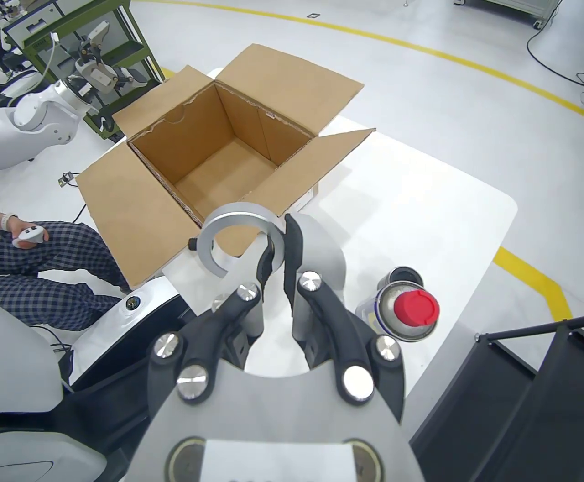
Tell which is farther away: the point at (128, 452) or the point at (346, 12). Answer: Out of the point at (128, 452) and the point at (346, 12), the one further from the camera is the point at (346, 12).
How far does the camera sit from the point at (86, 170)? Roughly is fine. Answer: The distance between the camera and the point at (86, 170) comes out to 41 centimetres.
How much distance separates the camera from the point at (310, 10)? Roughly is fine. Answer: The depth of the point at (310, 10) is 238 centimetres.
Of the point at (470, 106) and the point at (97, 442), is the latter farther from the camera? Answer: No.
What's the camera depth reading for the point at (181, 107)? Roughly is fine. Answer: The camera sees the point at (181, 107) at a depth of 46 centimetres.
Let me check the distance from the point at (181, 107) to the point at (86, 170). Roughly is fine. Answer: From the point at (181, 107) to the point at (86, 170) it is 23 centimetres.
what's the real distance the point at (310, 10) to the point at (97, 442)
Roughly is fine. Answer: The point at (97, 442) lies at a distance from the point at (310, 10) of about 375 centimetres.
